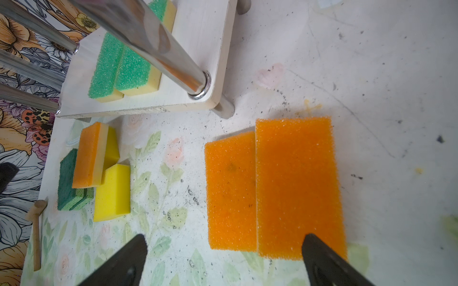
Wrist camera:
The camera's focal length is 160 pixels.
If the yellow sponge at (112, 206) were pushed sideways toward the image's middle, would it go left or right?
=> right
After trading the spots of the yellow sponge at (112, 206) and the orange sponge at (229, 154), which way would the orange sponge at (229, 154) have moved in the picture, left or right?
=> left
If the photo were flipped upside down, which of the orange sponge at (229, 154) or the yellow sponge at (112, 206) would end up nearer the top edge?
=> the yellow sponge
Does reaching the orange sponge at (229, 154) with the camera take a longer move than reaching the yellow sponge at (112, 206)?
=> no
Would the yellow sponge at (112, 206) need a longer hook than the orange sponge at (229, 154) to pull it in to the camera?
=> yes
